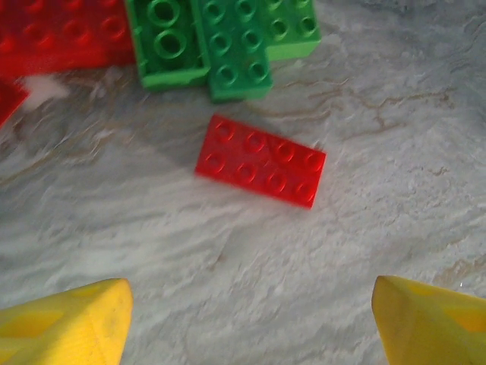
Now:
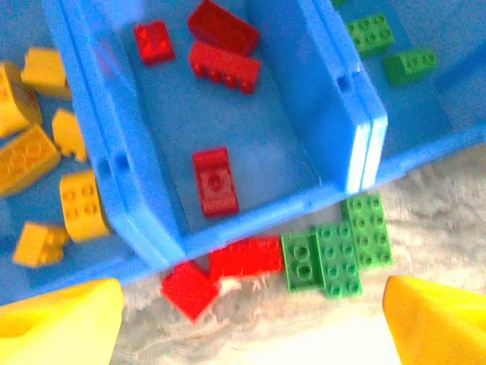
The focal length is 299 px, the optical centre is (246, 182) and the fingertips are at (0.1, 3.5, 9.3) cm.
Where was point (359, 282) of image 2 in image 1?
[265, 63]
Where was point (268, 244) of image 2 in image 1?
out of view
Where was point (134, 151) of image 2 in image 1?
out of view
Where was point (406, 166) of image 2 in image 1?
out of view
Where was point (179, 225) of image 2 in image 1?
out of view
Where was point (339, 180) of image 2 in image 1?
out of view
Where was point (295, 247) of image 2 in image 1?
[153, 2]
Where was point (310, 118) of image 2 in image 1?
out of view
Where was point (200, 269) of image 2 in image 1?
out of view
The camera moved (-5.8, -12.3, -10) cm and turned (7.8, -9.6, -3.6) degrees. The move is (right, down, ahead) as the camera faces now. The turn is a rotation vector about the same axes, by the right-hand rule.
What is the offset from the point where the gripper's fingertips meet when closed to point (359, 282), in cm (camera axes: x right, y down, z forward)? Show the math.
In image 1: (265, 63)
Lens distortion: small
Corrected for the turn = (265, 63) rotated by (-7.8, 9.6, 3.6) degrees = (321, 109)
Shift in y = 109 − 282 = -173 px
Pixels from centre = 109 − 182 = -73 px
Depth = (focal length × move down − pixels from centre × move ahead) / shift = (299 × (-12.3) − (-73) × (-10)) / (-173) = (-3677.7 − 730) / (-173) = -4407.7 / (-173) = 25.5 cm
Right of the camera = (x − centre x) × depth / focal length = (359 − 246) × 25.5 / 299 = 9.6 cm
Down from the camera = (y − centre y) × depth / focal length = (282 − 182) × 25.5 / 299 = 8.5 cm
Offset = (right, down, depth) − fingertips = (9.6, 8.5, 25.5) − (0.1, 3.5, 9.3) = (9.5, 5.0, 16.2) cm
Would closing now pinch that exact spot? no
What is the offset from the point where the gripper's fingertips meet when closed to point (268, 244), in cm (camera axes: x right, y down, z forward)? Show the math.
In image 1: out of view, so can't triangulate
Depth ≈ 25.3 cm
Right of the camera = (x − centre x) × depth / focal length = (268 − 246) × 25.3 / 299 = 1.9 cm
Down from the camera = (y − centre y) × depth / focal length = (244 − 182) × 25.3 / 299 = 5.2 cm
Offset = (right, down, depth) − fingertips = (1.9, 5.2, 25.3) − (0.1, 3.5, 9.3) = (1.8, 1.7, 16.0) cm
Would closing now pinch that exact spot? no
